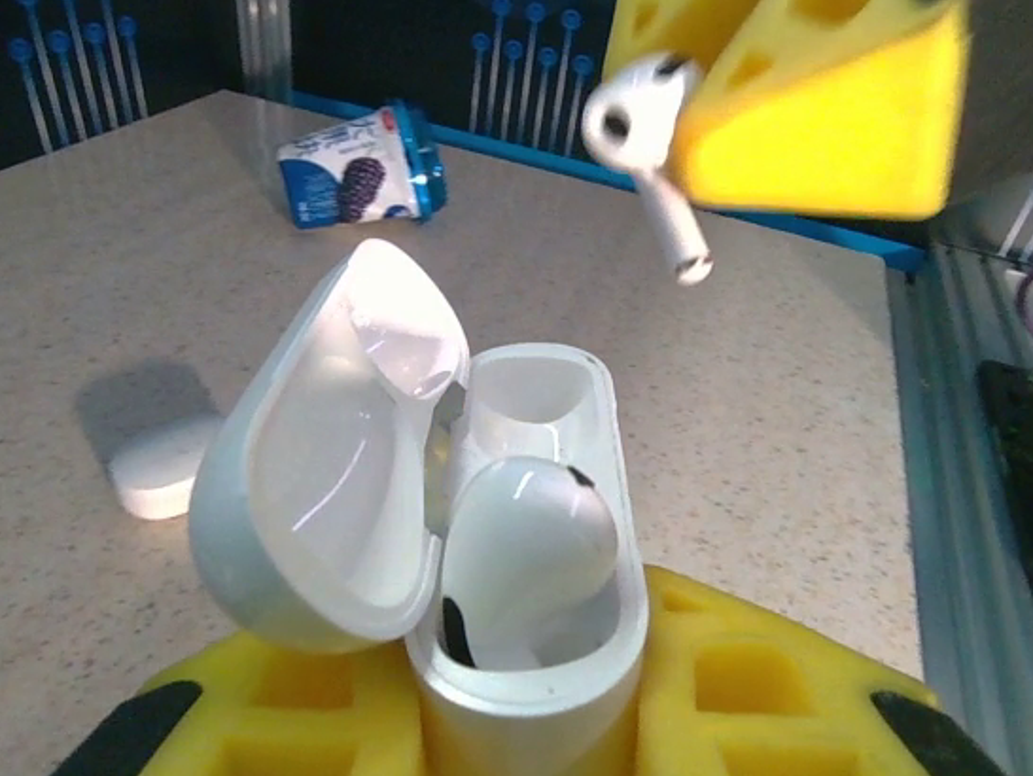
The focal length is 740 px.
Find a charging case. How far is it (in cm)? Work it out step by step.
Position in the image: (315, 521)
Edge pixels: (247, 390), (640, 657)
Size in the image = sqrt((640 - 247)**2 + (657 - 390)**2) = 475 px
Real size ~ 3.9 cm
Depth = focal length * real size / size in the image = 740 * 3.9 / 475 = 6.1 cm
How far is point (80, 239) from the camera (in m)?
0.52
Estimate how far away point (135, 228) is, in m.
0.55
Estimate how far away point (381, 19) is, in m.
0.78
